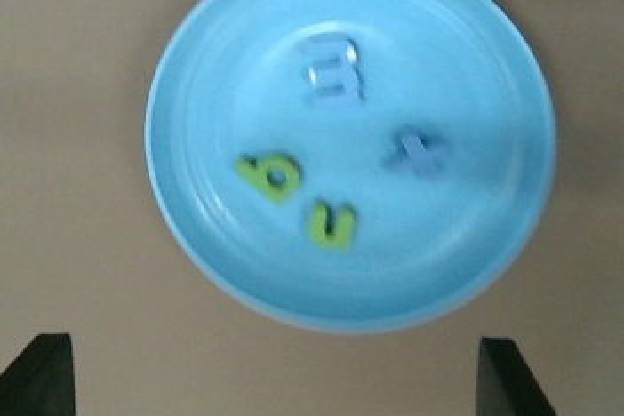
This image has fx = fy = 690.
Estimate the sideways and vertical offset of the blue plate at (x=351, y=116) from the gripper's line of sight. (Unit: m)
Approximately 0.027 meters right and 0.045 meters up.
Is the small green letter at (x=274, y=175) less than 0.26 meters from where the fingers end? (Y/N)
Y.
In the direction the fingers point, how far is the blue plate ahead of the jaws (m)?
The blue plate is 0.197 meters ahead.
